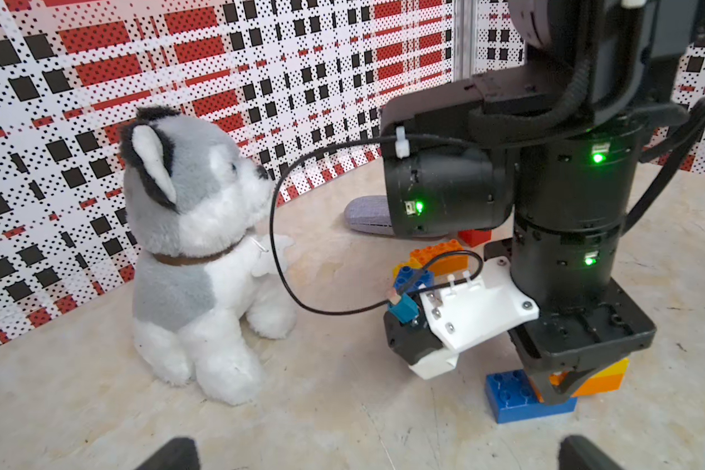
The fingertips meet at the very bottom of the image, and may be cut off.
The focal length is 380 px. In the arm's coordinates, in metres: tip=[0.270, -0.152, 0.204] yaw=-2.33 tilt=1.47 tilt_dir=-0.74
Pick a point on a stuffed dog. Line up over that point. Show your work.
Stuffed dog: pixel (199, 192)
Spot straight below the gripper: below the image
Offset right in the image: about -0.133 m
Offset up in the image: about 0.202 m
Image right, in the arm's axes = (cos(yaw), sin(yaw)) = (cos(-2.33), sin(-2.33)) = (-0.688, -0.725)
Image up, in the arm's axes = (-sin(yaw), cos(yaw)) = (0.725, -0.688)
Move = offset right * image right + offset up * image up = -0.133 * (-0.688, -0.725) + 0.202 * (0.725, -0.688) = (0.238, -0.043) m
New position = tip + move = (0.270, -0.152) + (0.238, -0.043) = (0.508, -0.195) m
Distance to move = sqrt(0.238^2 + (-0.043)^2) = 0.242 m
Lined up before the move (within 0.02 m)? 0.242 >= 0.02, so no
